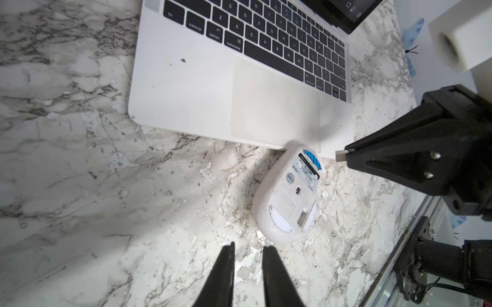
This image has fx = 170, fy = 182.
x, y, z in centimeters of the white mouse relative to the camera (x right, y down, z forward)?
(3.7, 3.6, 16.7)

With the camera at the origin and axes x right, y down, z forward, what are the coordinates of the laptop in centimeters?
(-0.7, -9.2, 19.1)

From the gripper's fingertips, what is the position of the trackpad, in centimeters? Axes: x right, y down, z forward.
(3.4, -10.8, 11.5)

